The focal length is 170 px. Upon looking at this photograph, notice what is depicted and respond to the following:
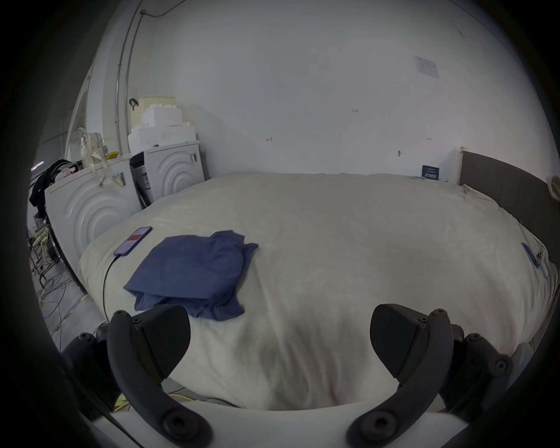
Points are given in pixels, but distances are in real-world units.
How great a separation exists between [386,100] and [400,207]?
92.9 centimetres

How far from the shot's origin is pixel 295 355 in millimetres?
154

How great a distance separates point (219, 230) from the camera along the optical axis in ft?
1.414

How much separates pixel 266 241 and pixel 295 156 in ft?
3.221

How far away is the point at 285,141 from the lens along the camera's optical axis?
113.7 centimetres

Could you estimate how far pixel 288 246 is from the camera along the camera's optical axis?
1.145 ft

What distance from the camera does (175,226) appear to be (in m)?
0.470

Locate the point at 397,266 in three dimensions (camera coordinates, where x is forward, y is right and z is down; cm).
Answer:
(25.9, 22.3, 8.0)

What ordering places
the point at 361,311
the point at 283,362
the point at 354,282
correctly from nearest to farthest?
the point at 283,362, the point at 361,311, the point at 354,282

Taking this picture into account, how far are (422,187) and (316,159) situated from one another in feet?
2.462

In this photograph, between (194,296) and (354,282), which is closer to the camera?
(194,296)

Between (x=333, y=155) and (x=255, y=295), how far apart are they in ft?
3.699

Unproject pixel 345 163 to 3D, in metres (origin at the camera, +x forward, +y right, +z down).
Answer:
(1.093, 0.474, -0.443)

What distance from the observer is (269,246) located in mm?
353

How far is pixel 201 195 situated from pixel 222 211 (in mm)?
299

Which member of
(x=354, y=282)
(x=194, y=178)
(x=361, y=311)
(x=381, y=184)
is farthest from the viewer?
(x=194, y=178)

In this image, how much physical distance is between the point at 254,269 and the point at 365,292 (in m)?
0.195

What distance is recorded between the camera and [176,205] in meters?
0.644

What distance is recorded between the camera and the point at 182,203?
26.33 inches

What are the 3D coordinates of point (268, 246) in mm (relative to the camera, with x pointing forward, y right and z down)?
(354, -25, 47)

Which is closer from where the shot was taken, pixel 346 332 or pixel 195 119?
pixel 346 332

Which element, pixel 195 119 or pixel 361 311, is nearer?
pixel 361 311

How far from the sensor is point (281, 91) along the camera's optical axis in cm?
95.9
